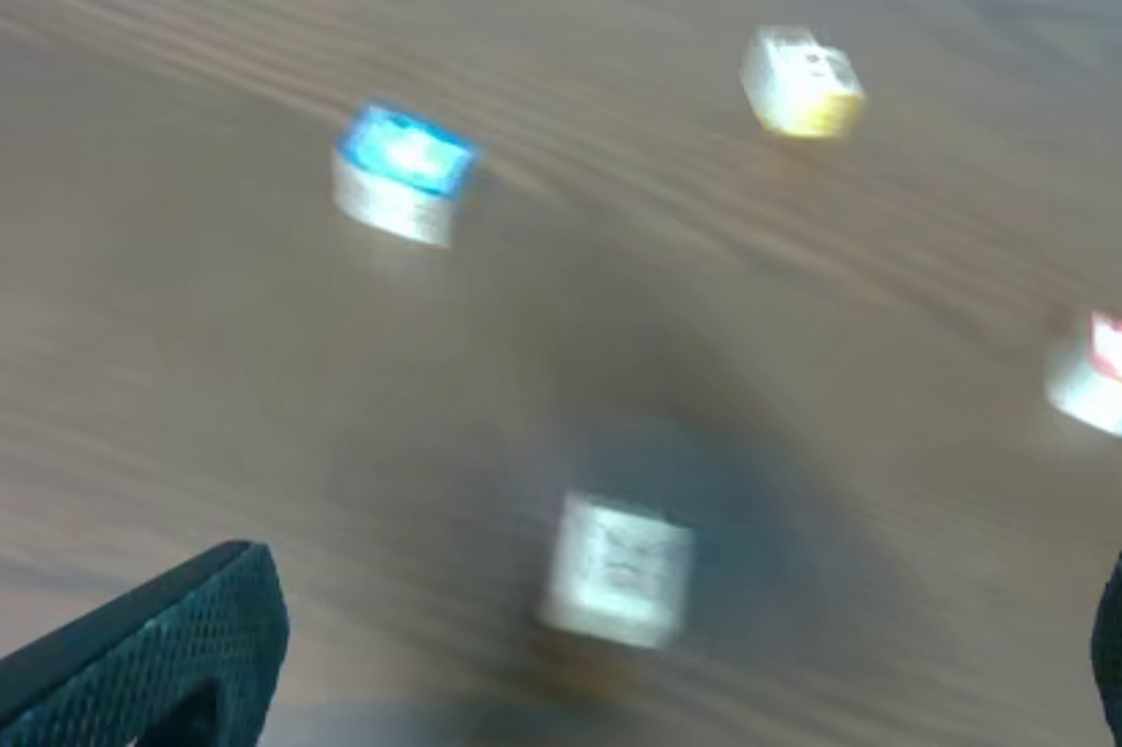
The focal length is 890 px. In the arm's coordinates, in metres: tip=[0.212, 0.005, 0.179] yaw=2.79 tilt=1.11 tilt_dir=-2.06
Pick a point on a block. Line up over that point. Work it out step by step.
Block: pixel (800, 83)
Spot straight below the gripper: below the picture
Error right in the picture: about 0.097 m
Error up in the picture: about 0.282 m
Picture right, in the arm's axes = (cos(yaw), sin(yaw)) = (cos(2.79), sin(2.79)) = (-0.939, 0.344)
Picture up, in the arm's axes = (-sin(yaw), cos(yaw)) = (-0.344, -0.939)
Move = error right * picture right + error up * picture up = 0.097 * (-0.939, 0.344) + 0.282 * (-0.344, -0.939) = (-0.188, -0.231) m
New position = tip + move = (0.212, 0.005) + (-0.188, -0.231) = (0.024, -0.226) m
Length of the move = sqrt((-0.188)^2 + (-0.231)^2) = 0.298 m
Lined up before moving (within 0.02 m)? 0.298 >= 0.02, so no
